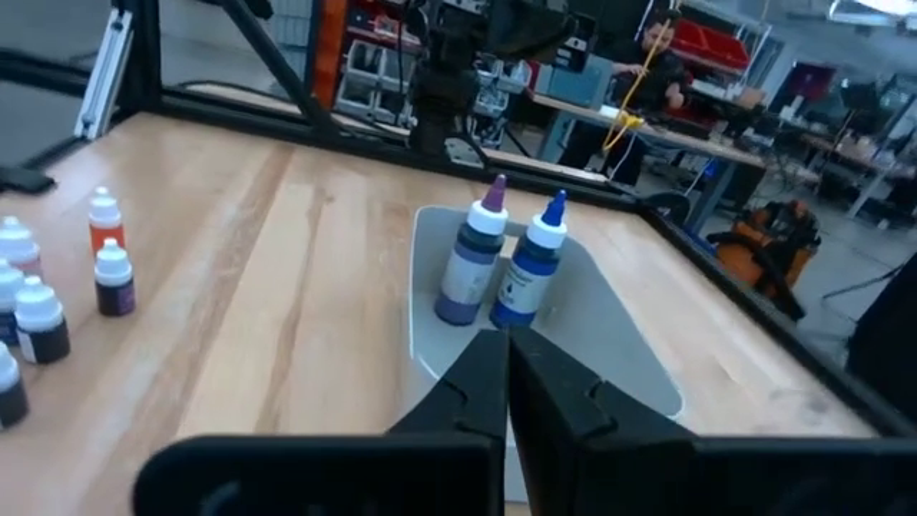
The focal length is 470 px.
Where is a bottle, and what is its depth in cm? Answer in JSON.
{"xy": [479, 241], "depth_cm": 32.8}
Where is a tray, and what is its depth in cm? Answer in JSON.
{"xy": [583, 321], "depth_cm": 34.0}
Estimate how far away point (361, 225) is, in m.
0.468
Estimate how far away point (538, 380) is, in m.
0.078
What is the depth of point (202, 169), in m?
0.475
